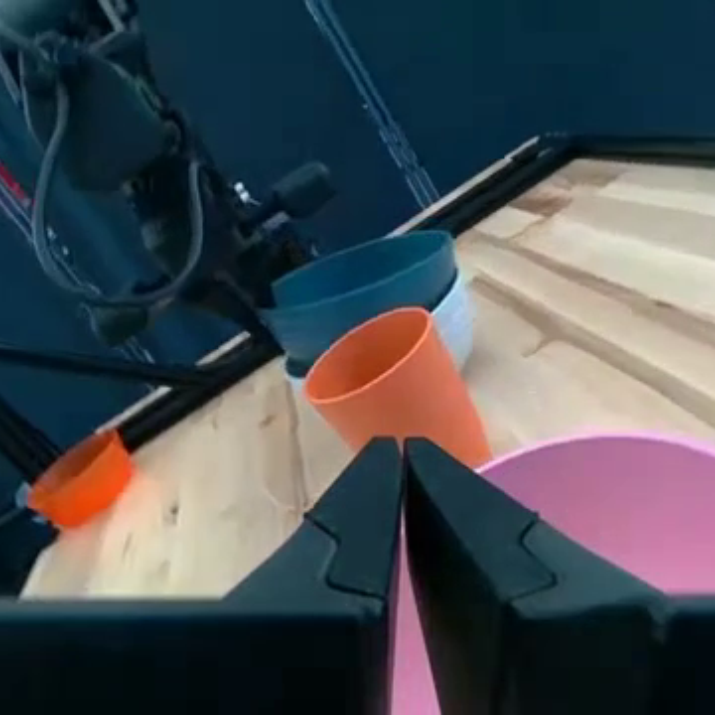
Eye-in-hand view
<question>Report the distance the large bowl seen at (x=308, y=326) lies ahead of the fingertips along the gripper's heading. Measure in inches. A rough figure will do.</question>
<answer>12 in.</answer>
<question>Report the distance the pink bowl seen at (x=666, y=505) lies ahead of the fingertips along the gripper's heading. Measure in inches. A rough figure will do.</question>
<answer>4 in.</answer>
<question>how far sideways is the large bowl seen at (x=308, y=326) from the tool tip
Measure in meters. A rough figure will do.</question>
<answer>0.03 m left.</answer>
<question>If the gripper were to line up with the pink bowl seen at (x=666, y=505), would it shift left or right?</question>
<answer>Right.</answer>
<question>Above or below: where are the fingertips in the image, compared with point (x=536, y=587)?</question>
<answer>Above.</answer>
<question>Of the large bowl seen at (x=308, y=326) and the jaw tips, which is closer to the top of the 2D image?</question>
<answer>The large bowl seen at (x=308, y=326).</answer>
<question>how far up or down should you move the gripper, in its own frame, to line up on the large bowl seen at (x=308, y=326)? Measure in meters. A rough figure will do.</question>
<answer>0.07 m down.</answer>
